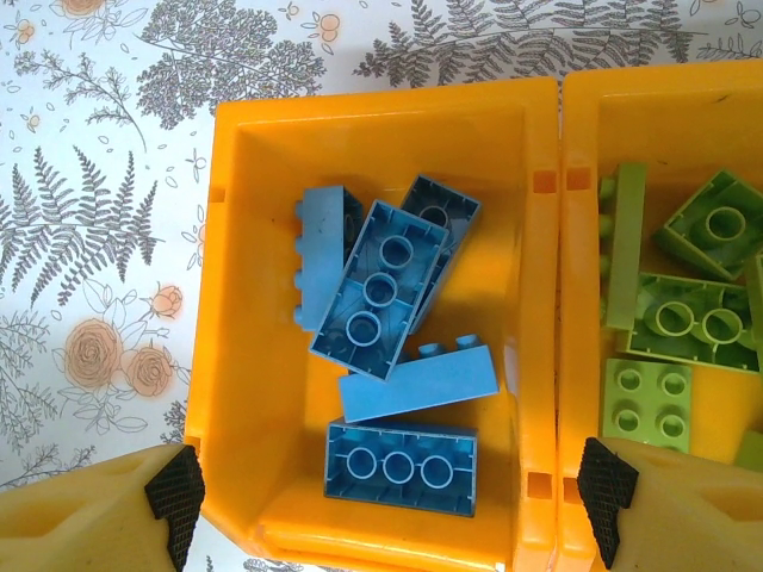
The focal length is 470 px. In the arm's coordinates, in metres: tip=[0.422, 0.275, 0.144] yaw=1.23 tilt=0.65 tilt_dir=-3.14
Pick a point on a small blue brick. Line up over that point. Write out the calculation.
Small blue brick: at (441, 378)
Going straight down, the gripper lands at: (455, 408)
Gap right in the picture ≈ -0.002 m
Gap up in the picture ≈ 0.014 m
Picture right, in the arm's axes = (cos(yaw), sin(yaw)) = (cos(1.23), sin(1.23)) = (0.334, 0.942)
Picture up, in the arm's axes = (-sin(yaw), cos(yaw)) = (-0.942, 0.334)
Move = gap right × picture right + gap up × picture up = -0.002 × (0.334, 0.942) + 0.014 × (-0.942, 0.334) = (-0.014, 0.003) m
Target = tip + move = (0.422, 0.275) + (-0.014, 0.003) = (0.408, 0.278) m
Distance to move = √((-0.014)² + 0.003²) = 0.014 m
Lined up to begin with (within 0.02 m)? 0.014 < 0.02, so yes
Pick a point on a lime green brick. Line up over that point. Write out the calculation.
Lime green brick: at (647, 393)
Going straight down, the gripper lands at: (455, 408)
Gap right in the picture ≈ 0.077 m
Gap up in the picture ≈ 0.007 m
Picture right, in the arm's axes = (cos(yaw), sin(yaw)) = (cos(1.23), sin(1.23)) = (0.334, 0.942)
Picture up, in the arm's axes = (-sin(yaw), cos(yaw)) = (-0.942, 0.334)
Move = gap right × picture right + gap up × picture up = 0.077 × (0.334, 0.942) + 0.007 × (-0.942, 0.334) = (0.019, 0.075) m
Target = tip + move = (0.422, 0.275) + (0.019, 0.075) = (0.441, 0.350) m
Distance to move = √(0.019² + 0.075²) = 0.077 m
Lined up to begin with (within 0.02 m)? 0.077 ≥ 0.02, so no
